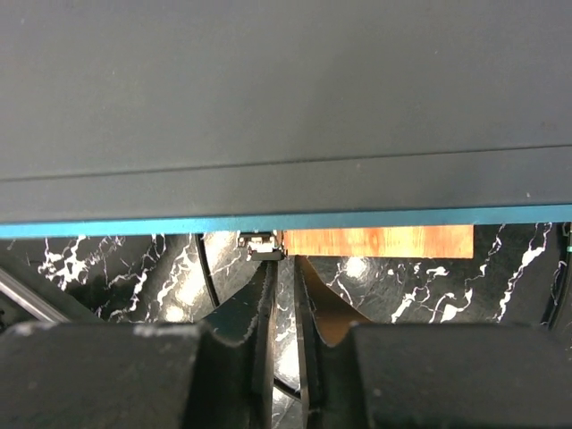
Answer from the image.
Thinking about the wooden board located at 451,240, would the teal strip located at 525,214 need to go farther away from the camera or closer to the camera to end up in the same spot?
Farther.
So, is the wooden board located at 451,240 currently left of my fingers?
No.
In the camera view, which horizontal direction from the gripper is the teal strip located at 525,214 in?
Right.
